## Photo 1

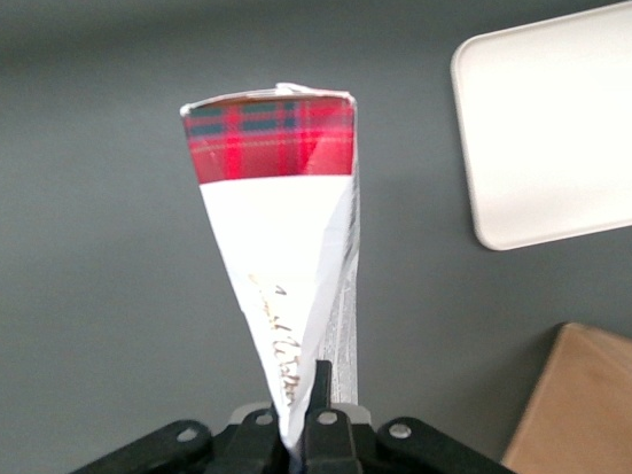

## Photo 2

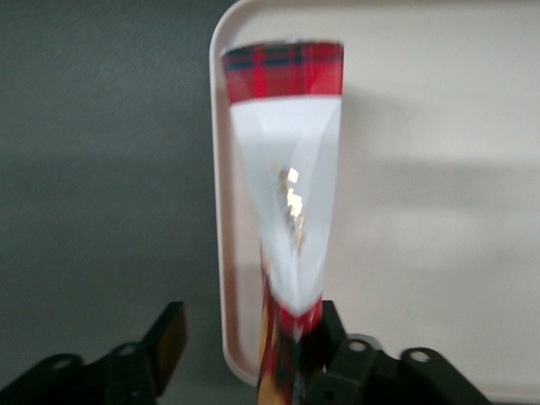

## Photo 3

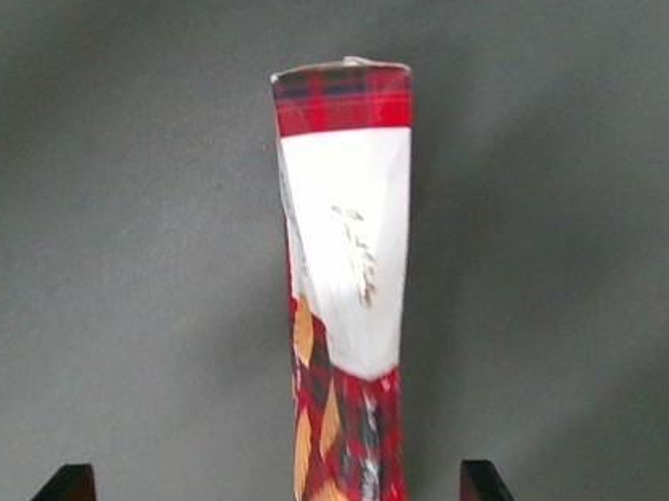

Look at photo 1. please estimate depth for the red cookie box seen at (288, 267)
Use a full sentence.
As far as I can tell, the red cookie box seen at (288, 267) is 120 mm from the camera.
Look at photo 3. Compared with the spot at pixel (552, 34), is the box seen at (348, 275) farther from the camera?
No.
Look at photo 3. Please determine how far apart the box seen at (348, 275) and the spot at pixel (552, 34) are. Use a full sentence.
The distance from the box seen at (348, 275) to the spot at pixel (552, 34) is 164 mm.
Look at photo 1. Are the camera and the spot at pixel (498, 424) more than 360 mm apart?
Yes.
